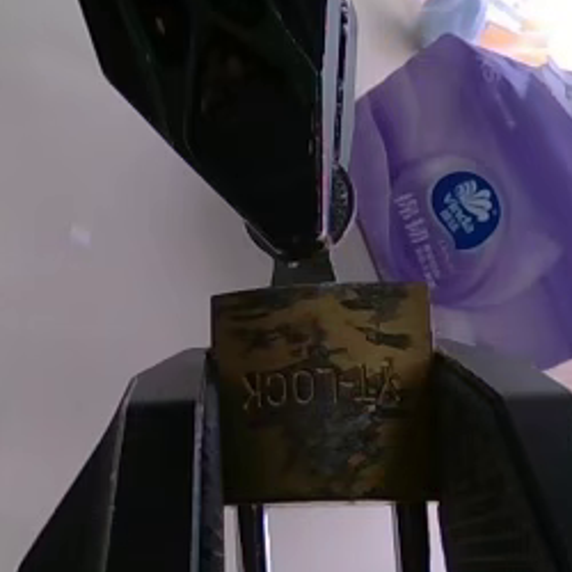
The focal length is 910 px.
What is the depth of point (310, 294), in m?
0.097
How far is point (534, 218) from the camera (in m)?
0.279
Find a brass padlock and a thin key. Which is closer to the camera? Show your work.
Brass padlock: pixel (323, 392), depth ≈ 9.3 cm
Thin key: pixel (303, 257), depth ≈ 11.6 cm
Comparison: 9.3 < 11.6
Closer: brass padlock
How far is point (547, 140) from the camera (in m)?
0.274
